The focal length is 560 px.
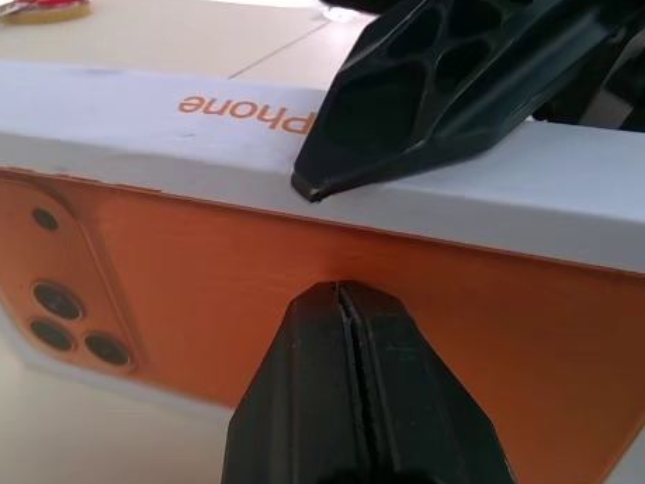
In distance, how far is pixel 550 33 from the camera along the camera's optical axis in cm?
9.5

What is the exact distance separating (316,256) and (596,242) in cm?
4.6

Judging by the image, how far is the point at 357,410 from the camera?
0.205ft

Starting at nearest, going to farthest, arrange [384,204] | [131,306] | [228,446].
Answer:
[228,446] → [384,204] → [131,306]

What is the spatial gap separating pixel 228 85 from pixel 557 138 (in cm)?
6.5

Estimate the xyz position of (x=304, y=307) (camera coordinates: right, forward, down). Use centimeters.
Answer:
(-0.3, 8.5, 1.0)

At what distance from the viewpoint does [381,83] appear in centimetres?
9.9

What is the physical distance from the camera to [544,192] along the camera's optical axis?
0.087m

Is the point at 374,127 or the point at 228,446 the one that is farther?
the point at 374,127

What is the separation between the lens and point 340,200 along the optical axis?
9.3 cm

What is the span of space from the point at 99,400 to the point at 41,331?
28mm

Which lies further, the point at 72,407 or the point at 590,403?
the point at 72,407

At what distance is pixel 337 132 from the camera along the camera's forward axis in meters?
0.094

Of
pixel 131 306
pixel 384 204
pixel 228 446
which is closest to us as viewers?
pixel 228 446

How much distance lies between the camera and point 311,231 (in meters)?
0.099

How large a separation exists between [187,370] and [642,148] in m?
0.114

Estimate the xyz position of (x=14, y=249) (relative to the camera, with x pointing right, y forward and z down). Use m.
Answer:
(-0.078, 0.134, 0.002)

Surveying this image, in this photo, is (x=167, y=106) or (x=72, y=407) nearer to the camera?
(x=167, y=106)

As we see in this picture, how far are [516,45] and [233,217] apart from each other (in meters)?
0.056

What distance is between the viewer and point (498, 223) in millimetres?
88

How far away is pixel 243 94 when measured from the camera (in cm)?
11.4

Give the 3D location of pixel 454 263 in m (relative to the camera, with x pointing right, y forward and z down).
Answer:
(0.022, 0.094, 0.004)

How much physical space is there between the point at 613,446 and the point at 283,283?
73 millimetres
